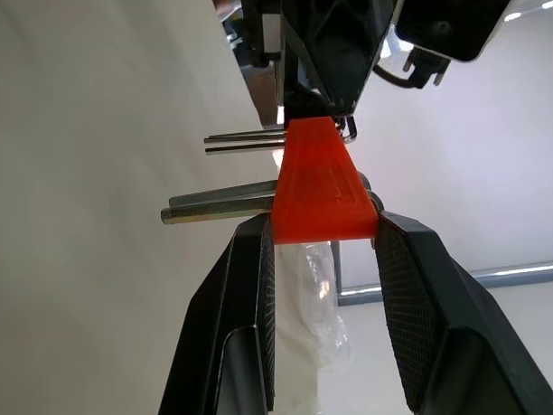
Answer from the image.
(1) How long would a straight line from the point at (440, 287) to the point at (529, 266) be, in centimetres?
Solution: 97.0
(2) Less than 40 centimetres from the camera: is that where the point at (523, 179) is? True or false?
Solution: False.
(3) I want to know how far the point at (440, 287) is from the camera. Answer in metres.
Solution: 0.063
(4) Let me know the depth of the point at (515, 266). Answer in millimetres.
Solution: 850
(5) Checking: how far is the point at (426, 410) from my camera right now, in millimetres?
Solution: 66
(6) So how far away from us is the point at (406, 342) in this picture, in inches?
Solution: 2.9
